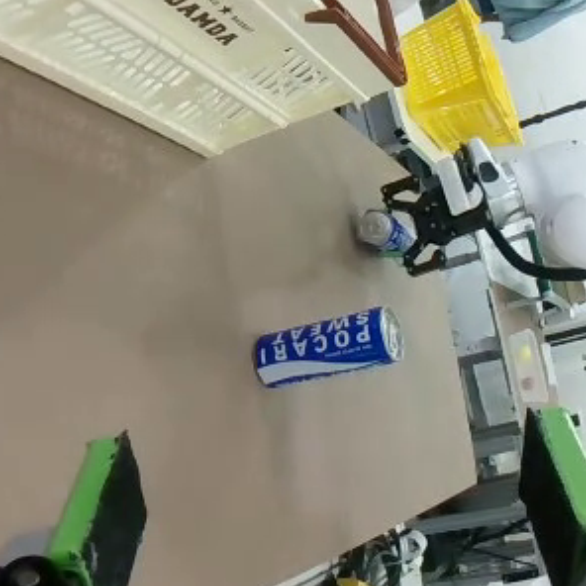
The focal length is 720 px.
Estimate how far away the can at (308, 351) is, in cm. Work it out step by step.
True size ≈ 13.6 cm
Edges: (257, 363), (400, 331)
Size in pixels = √((400 - 257)² + (363 - 331)²) = 147 px
Distance from the camera = focal length · true size / size in pixels = 720 · 13.6 / 147 = 66.6 cm
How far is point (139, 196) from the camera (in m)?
0.57
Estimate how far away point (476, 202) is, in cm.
94.4
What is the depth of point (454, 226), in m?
0.97
